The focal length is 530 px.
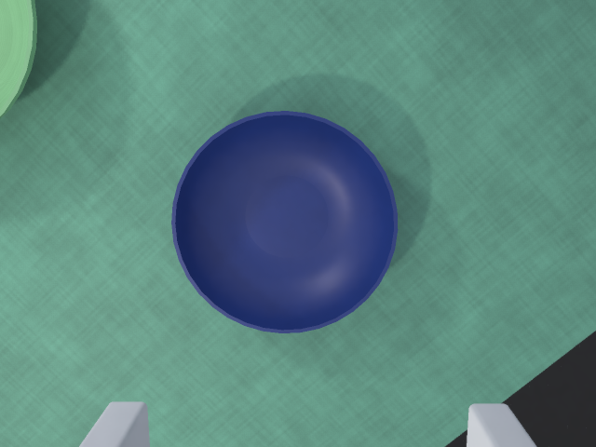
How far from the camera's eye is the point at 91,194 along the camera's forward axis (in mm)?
454

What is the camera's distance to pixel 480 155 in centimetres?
43.7

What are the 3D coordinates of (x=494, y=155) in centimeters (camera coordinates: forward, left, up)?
(43.7, -16.1, 5.6)

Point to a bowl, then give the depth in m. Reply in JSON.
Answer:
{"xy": [284, 222], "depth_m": 0.449}

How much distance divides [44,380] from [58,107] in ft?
0.809

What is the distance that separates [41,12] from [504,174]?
39.7 centimetres

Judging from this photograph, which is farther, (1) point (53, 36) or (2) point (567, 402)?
(2) point (567, 402)

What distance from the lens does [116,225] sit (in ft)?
1.505

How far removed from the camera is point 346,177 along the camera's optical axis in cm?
43.2

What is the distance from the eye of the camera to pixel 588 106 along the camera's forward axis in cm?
42.7

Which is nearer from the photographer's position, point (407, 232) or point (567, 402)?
point (407, 232)

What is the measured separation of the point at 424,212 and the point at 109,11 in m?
0.303

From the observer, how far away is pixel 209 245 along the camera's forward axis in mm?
441

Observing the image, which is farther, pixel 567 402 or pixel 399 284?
pixel 567 402

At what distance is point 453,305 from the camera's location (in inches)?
18.18

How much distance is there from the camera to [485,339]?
0.467 m

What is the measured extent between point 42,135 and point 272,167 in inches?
7.67

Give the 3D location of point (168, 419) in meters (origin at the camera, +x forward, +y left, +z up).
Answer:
(0.492, 0.120, -0.181)
